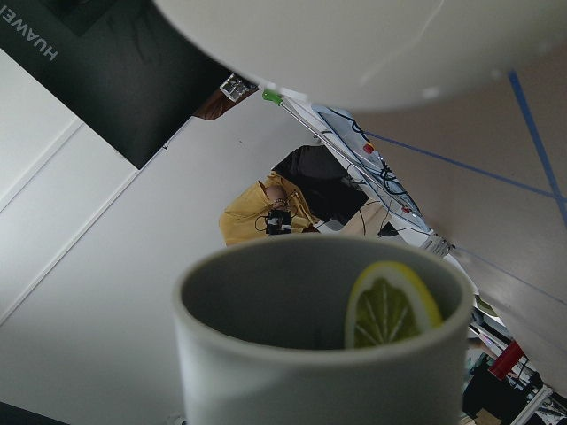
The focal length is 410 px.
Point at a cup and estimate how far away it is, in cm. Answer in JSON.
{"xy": [311, 372], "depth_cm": 8.6}
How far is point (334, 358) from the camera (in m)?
0.09
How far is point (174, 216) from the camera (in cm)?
277.7
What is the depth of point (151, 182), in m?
2.66
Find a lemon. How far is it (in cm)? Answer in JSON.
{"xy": [390, 311], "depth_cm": 13.7}
